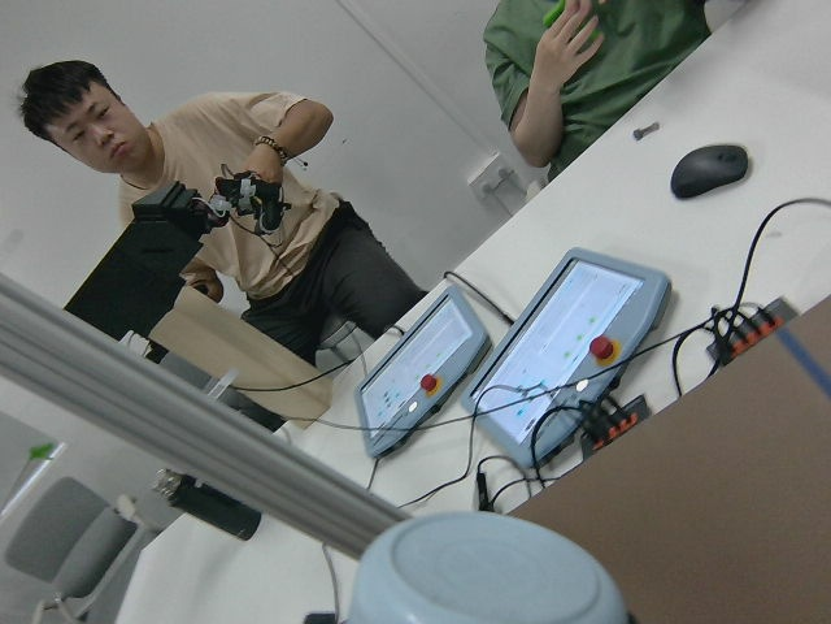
What's the depth of the mouse @ (x=710, y=168) in this frame? Answer in millimetres.
Answer: 804 millimeters from the camera.
how wide would u say the mouse @ (x=710, y=168) is
Answer in millimetres.
Answer: I'd estimate 60 millimeters.
